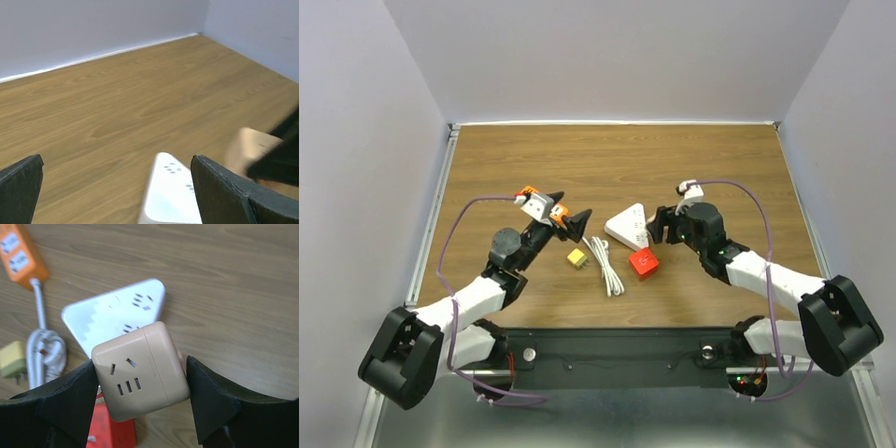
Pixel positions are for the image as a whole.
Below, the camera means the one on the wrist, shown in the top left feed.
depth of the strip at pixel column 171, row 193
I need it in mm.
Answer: Approximately 346mm.
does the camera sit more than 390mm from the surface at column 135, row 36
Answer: Yes
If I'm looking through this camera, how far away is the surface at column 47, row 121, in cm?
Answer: Looks like 47.9cm.
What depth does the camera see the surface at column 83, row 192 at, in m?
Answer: It's 0.373m away.
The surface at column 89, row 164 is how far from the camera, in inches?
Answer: The depth is 16.4in.
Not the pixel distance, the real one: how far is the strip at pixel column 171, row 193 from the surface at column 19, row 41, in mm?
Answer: Approximately 443mm.
